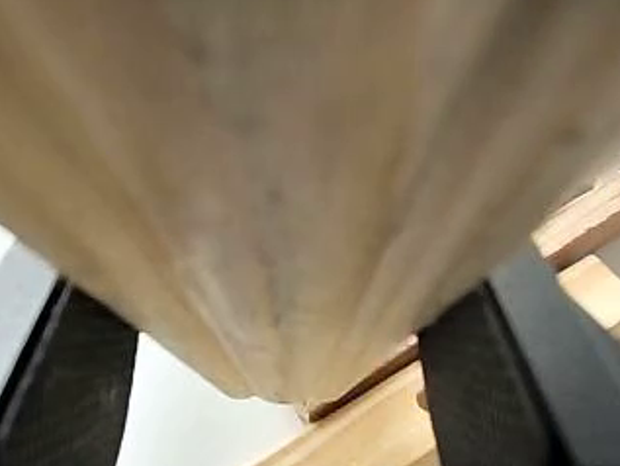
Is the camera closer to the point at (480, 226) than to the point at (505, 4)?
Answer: No
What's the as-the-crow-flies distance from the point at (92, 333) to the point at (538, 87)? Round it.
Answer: About 2 inches
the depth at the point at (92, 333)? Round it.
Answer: About 3 inches
